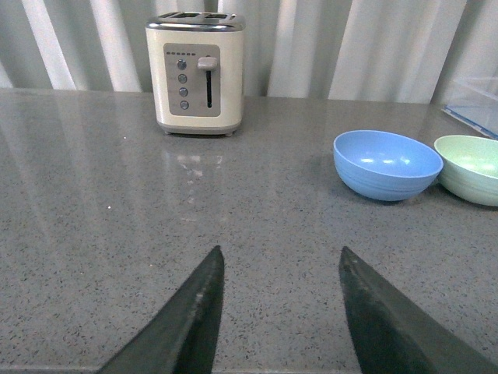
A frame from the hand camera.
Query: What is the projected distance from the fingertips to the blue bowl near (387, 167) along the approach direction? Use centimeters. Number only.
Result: 32.0
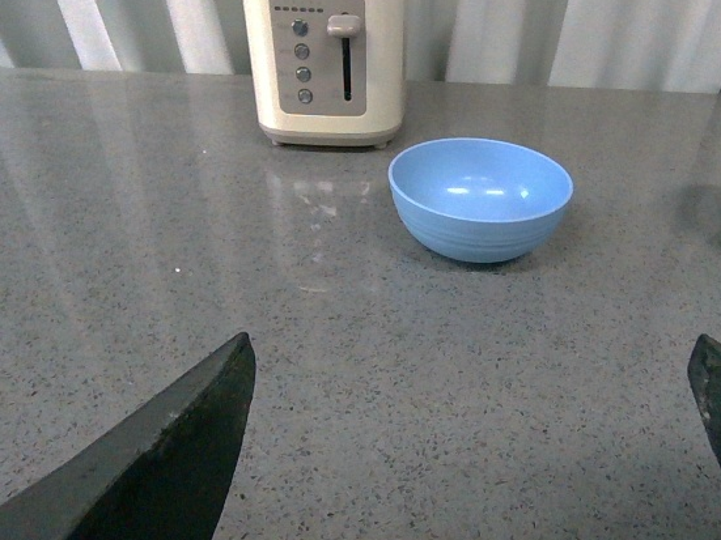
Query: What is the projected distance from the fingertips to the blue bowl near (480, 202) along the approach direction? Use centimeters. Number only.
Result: 32.7
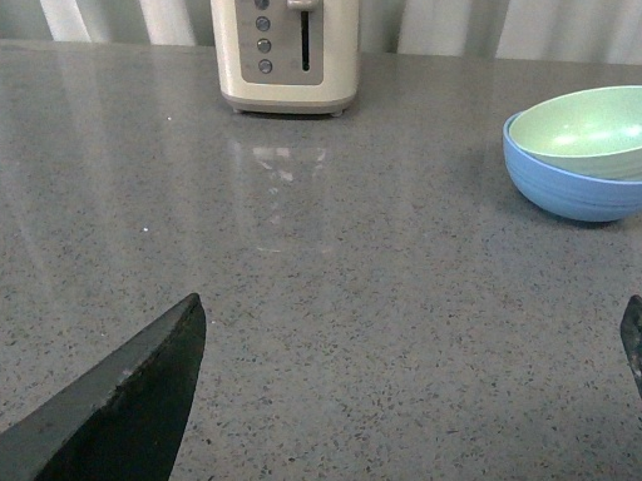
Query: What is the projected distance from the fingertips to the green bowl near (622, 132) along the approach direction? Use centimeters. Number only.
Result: 32.9
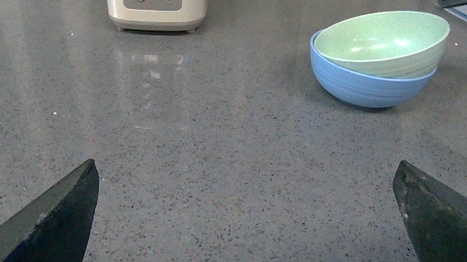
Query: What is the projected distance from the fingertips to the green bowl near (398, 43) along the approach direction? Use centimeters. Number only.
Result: 32.5
